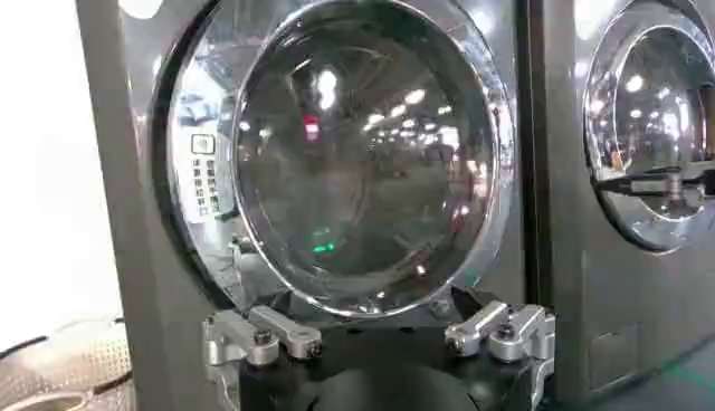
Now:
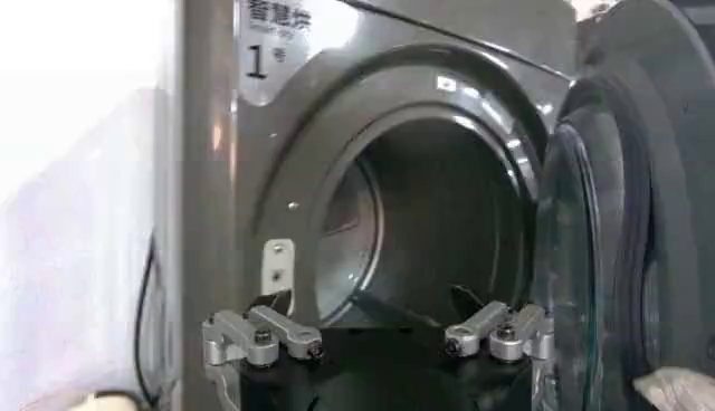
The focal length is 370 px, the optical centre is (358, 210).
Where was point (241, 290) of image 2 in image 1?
[149, 179]
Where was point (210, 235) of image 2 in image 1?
[116, 133]
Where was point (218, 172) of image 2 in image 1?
[115, 79]
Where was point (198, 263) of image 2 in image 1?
[110, 157]
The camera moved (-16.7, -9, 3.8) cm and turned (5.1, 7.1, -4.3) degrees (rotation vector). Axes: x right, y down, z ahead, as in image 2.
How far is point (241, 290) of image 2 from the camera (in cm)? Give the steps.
Match in image 1: (149, 179)
Lens distortion: small
Corrected for the turn = (149, 179) rotated by (-5.1, -7.1, 4.3) degrees = (87, 192)
Disparity in x = 87 - 241 = -154 px
Pixels from centre = 87 - 358 = -271 px
Depth = (focal length * move right - pixels from centre * move ahead) / disparity = (370 * (-16.7) - (-271) * 3.8) / (-154) = (-6179 - (-1029.8)) / (-154) = -5149.2 / (-154) = 33.4 cm
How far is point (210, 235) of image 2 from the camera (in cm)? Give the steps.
Match in image 1: (116, 133)
Lens distortion: small
Corrected for the turn = (116, 133) rotated by (-5.1, -7.1, 4.3) degrees = (56, 140)
Disparity in x = 56 - 210 = -154 px
Pixels from centre = 56 - 358 = -302 px
Depth = (focal length * move right - pixels from centre * move ahead) / disparity = (370 * (-16.7) - (-302) * 3.8) / (-154) = (-6179 - (-1147.6)) / (-154) = -5031.4 / (-154) = 32.7 cm
